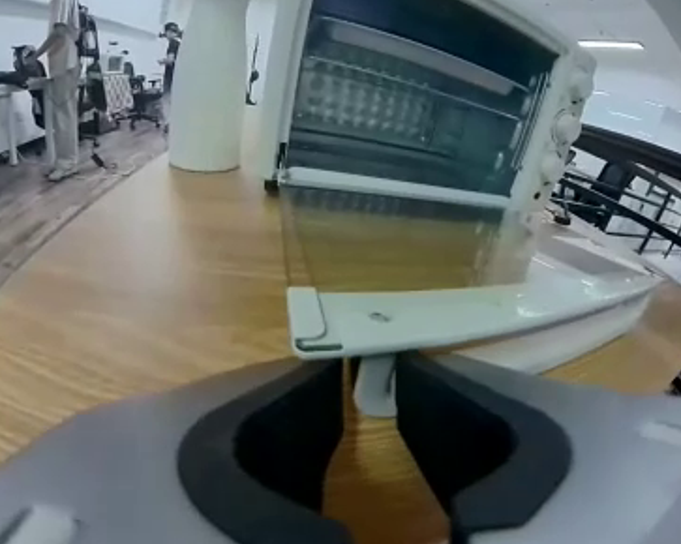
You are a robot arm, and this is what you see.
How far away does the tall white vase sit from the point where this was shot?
23.8 centimetres
